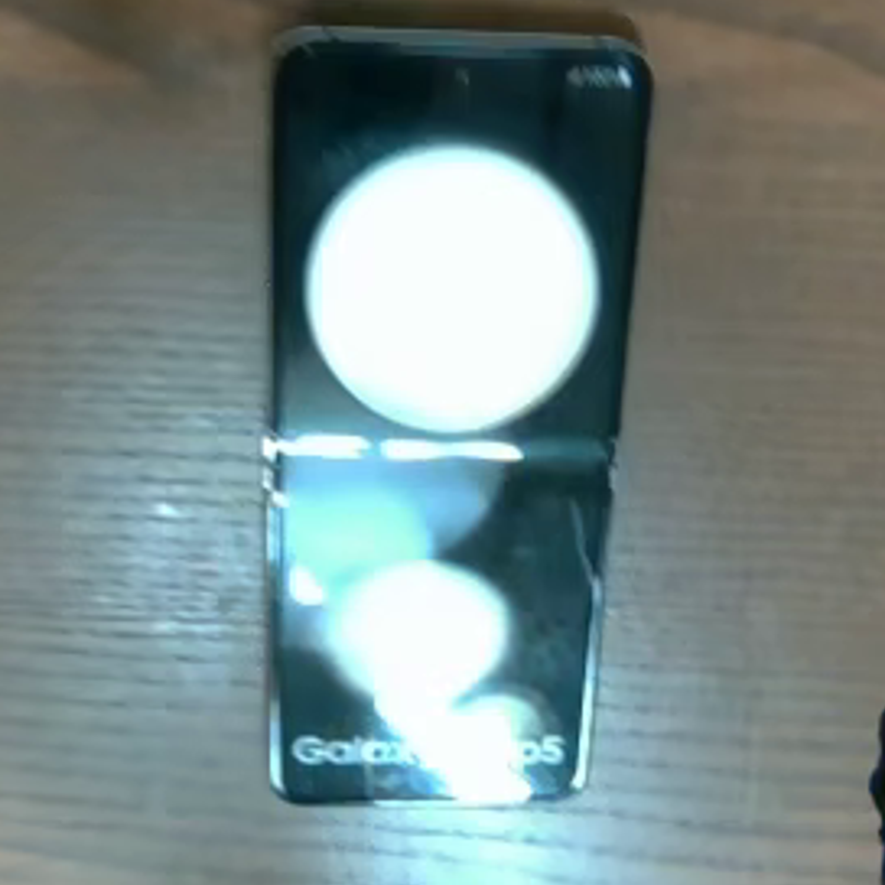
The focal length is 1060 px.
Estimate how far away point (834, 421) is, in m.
0.221
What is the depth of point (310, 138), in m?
0.193
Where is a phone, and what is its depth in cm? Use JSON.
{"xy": [457, 135], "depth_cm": 19.4}
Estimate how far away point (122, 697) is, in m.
0.231
